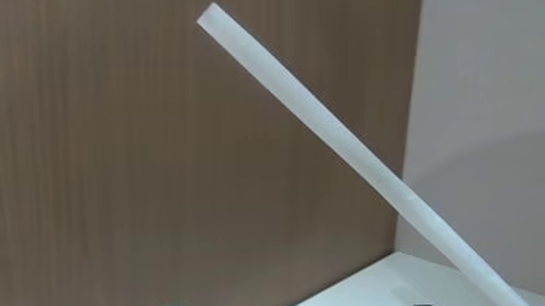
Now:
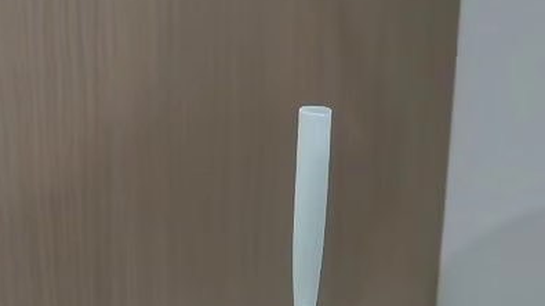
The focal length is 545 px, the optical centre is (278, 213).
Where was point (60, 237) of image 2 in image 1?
[17, 141]
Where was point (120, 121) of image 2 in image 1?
[75, 29]
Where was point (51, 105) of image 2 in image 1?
[3, 8]
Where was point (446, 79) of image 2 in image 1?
[412, 7]
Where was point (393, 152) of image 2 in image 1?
[356, 78]
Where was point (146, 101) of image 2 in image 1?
[101, 10]
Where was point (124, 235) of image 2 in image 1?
[82, 143]
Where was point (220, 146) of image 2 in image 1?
[177, 61]
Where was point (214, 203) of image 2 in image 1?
[172, 117]
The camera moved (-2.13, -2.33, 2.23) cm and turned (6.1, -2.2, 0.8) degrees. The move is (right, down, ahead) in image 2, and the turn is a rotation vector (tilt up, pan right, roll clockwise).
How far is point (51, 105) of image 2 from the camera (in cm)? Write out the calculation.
Match in image 1: (3, 8)
Lens distortion: small
Without the rotation = (3, 8) rotated by (-6.1, 2.2, -0.8) degrees = (35, 78)
Parallax in y = 78 - 105 = -27 px
Pixels from centre = 78 - 213 = -135 px
Depth = (focal length * move down - pixels from centre * move ahead) / parallax = (545 * (-2.33) - (-135) * 2.23) / (-27) = (-1269.85 - (-301.05)) / (-27) = -968.8 / (-27) = 35.9 cm
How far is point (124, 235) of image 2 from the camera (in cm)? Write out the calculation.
Match in image 1: (82, 143)
Lens distortion: small
Without the rotation = (82, 143) rotated by (-6.1, 2.2, -0.8) degrees = (106, 204)
Parallax in y = 204 - 235 = -31 px
Pixels from centre = 204 - 213 = -9 px
Depth = (focal length * move down - pixels from centre * move ahead) / parallax = (545 * (-2.33) - (-9) * 2.23) / (-31) = (-1269.85 - (-20.07)) / (-31) = -1249.78 / (-31) = 40.3 cm
